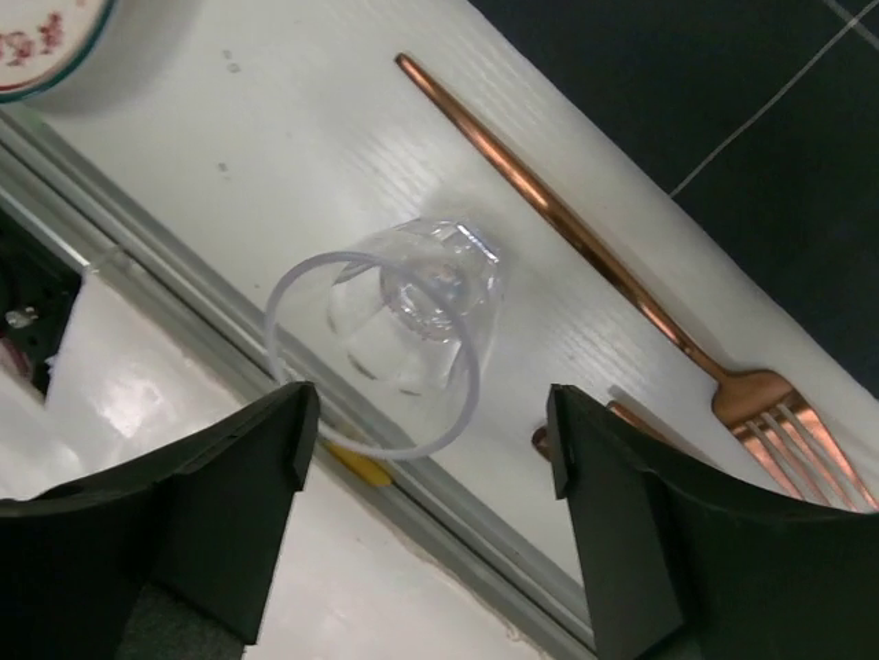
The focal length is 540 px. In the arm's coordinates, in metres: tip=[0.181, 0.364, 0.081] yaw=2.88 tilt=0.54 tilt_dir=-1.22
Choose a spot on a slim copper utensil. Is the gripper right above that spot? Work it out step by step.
Slim copper utensil: pixel (761, 409)
Going straight down, the gripper lands at: (493, 307)
Error right in the image ≈ 0.098 m
Error up in the image ≈ -0.026 m
Image right, in the arm's axes = (cos(yaw), sin(yaw)) = (cos(2.88), sin(2.88)) = (-0.966, 0.259)
Image up, in the arm's axes = (-sin(yaw), cos(yaw)) = (-0.259, -0.966)
Move = error right * image right + error up * image up = 0.098 * (-0.966, 0.259) + (-0.026) * (-0.259, -0.966) = (-0.088, 0.050) m
Target = tip + move = (0.181, 0.364) + (-0.088, 0.050) = (0.093, 0.414) m
Distance to move = sqrt((-0.088)^2 + 0.050^2) = 0.101 m
Lined up (within 0.02 m)? 0.101 >= 0.02, so no
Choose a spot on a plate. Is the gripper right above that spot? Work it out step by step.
Plate: pixel (47, 35)
Going straight down, the gripper lands at: (493, 307)
Error right in the image ≈ -0.173 m
Error up in the image ≈ 0.094 m
Image right, in the arm's axes = (cos(yaw), sin(yaw)) = (cos(2.88), sin(2.88)) = (-0.966, 0.259)
Image up, in the arm's axes = (-sin(yaw), cos(yaw)) = (-0.259, -0.966)
Move = error right * image right + error up * image up = -0.173 * (-0.966, 0.259) + 0.094 * (-0.259, -0.966) = (0.143, -0.136) m
Target = tip + move = (0.181, 0.364) + (0.143, -0.136) = (0.324, 0.228) m
Distance to move = sqrt(0.143^2 + (-0.136)^2) = 0.197 m
Lined up (within 0.02 m)? 0.197 >= 0.02, so no
